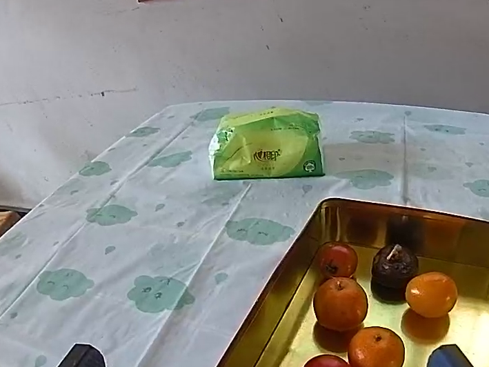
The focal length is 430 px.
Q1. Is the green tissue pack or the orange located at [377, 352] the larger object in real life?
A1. the green tissue pack

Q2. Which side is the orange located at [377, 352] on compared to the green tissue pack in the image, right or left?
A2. right

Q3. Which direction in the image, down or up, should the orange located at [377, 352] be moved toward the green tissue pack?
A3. up

